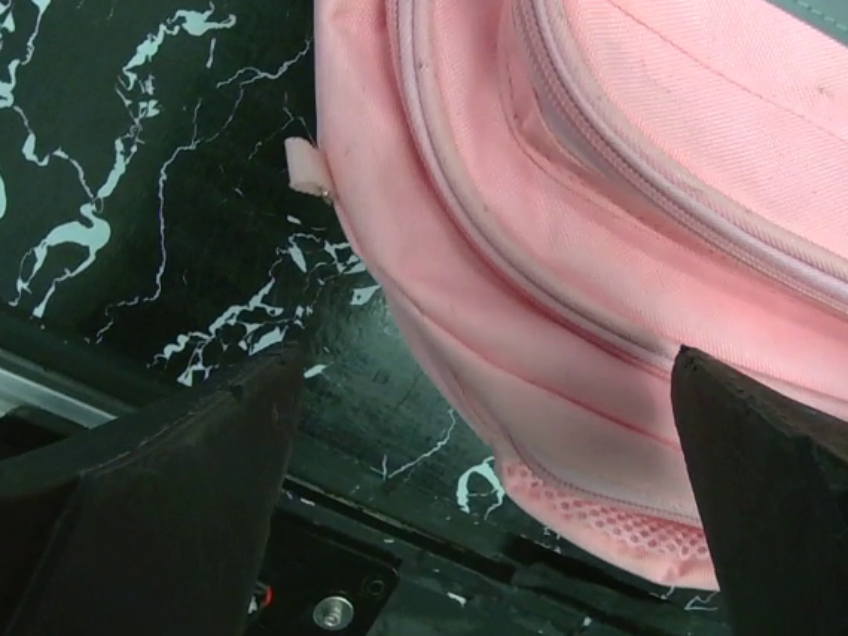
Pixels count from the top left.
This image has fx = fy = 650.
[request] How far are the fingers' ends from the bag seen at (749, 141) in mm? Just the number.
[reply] 86
